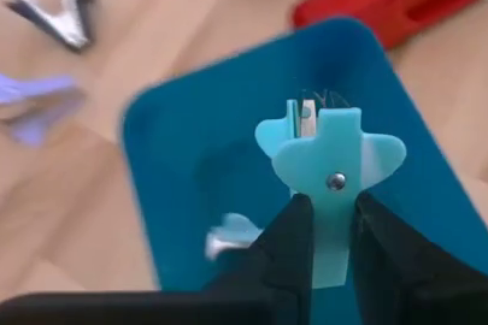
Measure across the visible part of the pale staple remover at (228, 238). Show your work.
True size ≈ 3.0 cm
Edge pixels: (208, 259), (248, 219)
Size in pixels = sqrt((248 - 208)^2 + (259 - 219)^2) = 57 px
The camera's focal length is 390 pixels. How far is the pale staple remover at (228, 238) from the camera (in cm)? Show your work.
Distance from the camera = focal length * true size / size in pixels = 390 * 3.0 / 57 = 20.5 cm
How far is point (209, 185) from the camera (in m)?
0.231
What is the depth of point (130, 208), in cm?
23.3
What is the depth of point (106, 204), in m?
0.236
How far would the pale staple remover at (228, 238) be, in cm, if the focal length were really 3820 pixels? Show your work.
Distance from the camera = focal length * true size / size in pixels = 3820 * 3.0 / 57 = 201.1 cm
